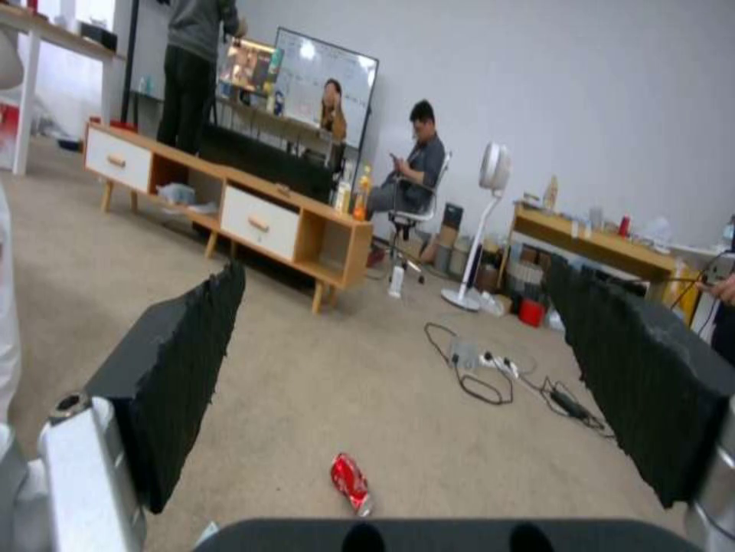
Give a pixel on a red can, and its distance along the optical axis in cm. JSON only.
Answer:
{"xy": [351, 481], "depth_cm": 86.9}

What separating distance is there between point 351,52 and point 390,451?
438.3 centimetres

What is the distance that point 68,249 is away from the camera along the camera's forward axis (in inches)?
63.12

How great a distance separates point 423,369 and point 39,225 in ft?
6.115

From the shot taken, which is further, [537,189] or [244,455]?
[537,189]

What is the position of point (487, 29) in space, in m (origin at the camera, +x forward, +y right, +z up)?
(4.265, 1.358, 2.099)

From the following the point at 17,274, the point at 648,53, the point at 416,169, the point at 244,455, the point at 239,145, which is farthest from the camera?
the point at 648,53

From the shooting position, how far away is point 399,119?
15.267 feet

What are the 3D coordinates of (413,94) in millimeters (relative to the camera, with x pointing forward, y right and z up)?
(4561, 538, 1642)

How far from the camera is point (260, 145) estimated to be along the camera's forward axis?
216.4 cm

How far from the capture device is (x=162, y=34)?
3928 mm

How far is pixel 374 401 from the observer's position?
4.361 feet

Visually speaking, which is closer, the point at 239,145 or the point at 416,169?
the point at 239,145

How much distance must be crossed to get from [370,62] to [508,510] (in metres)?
4.363

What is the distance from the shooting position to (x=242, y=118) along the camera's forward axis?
3.445m

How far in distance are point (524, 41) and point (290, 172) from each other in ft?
11.023

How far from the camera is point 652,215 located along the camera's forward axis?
3.888 m

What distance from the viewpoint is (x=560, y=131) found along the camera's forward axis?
4109 millimetres
